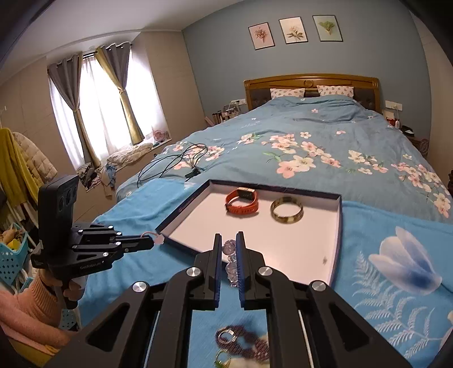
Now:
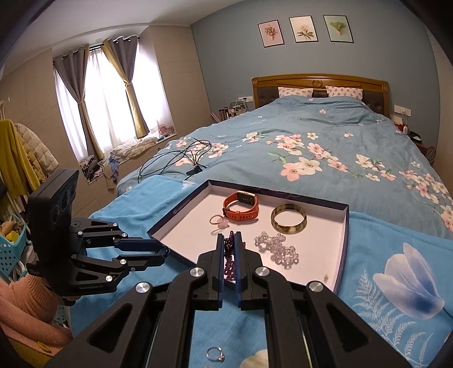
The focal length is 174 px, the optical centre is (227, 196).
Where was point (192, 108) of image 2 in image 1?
[186, 113]
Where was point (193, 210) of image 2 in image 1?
[196, 208]
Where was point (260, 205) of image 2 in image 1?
[259, 200]
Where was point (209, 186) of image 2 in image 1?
[210, 185]
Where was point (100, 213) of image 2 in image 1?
[105, 217]
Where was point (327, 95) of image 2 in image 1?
[318, 95]
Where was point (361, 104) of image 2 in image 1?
[353, 102]
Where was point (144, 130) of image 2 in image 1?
[139, 136]
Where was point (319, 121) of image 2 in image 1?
[312, 120]
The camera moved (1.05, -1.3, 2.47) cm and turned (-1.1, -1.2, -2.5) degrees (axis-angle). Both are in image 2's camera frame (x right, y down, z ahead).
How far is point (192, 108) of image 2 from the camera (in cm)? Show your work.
Same point in image 1: (186, 113)
Lens distortion: too large to triangulate
Estimated depth ≈ 250.3 cm
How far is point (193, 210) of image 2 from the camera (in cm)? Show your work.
Same point in image 1: (196, 208)
Lens distortion: small
With the camera's turn undone = (196, 208) rotated by (1.1, 1.2, 2.5) degrees = (199, 203)
Disparity in y = 203 − 210 = -7 px, too small to triangulate
Estimated depth ≈ 36.0 cm
